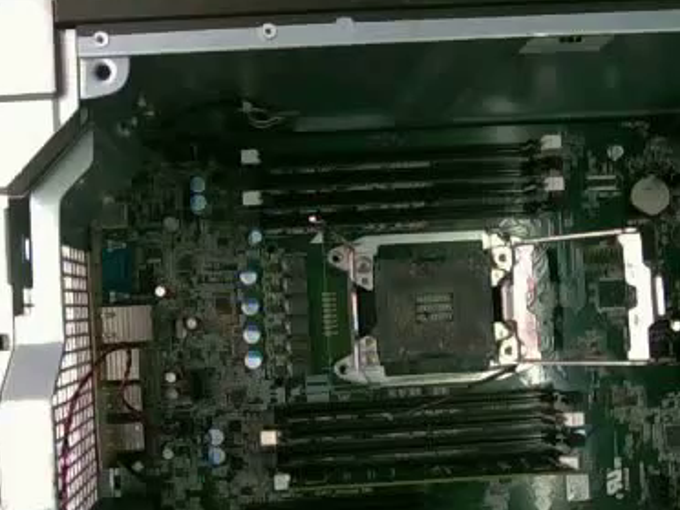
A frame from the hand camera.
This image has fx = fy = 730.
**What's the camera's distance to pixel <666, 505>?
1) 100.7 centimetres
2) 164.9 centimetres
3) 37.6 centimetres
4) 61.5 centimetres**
3)

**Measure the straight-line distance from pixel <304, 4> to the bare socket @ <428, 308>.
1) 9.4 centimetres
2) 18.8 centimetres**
2)

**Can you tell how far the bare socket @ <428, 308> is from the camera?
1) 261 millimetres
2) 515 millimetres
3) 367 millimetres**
3)

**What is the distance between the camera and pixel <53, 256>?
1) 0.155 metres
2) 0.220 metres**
2)

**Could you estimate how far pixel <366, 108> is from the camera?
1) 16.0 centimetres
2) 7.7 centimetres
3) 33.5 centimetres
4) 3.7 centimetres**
3)

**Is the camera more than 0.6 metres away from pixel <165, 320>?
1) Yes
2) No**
2)

